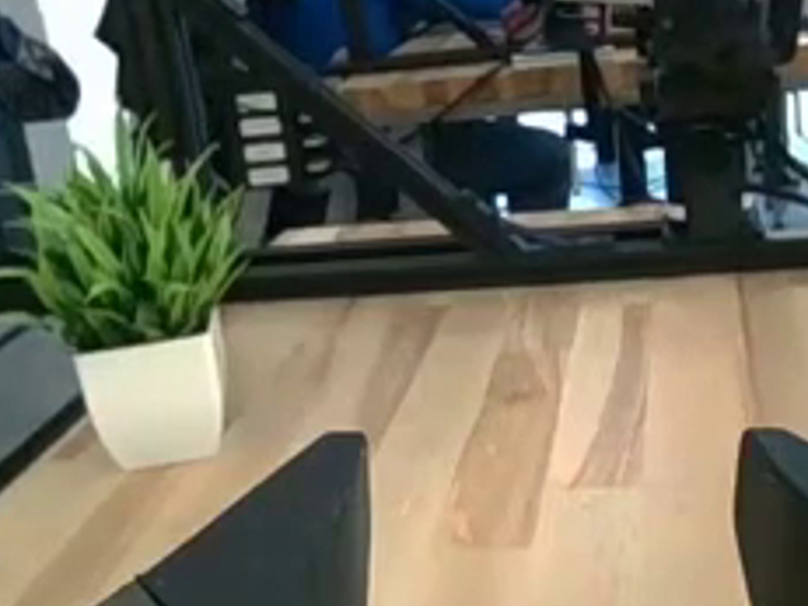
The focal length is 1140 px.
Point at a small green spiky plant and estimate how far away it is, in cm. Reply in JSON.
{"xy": [134, 267], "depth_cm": 53.3}
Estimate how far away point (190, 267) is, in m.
0.54
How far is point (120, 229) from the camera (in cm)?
53.1
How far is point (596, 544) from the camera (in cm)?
45.9
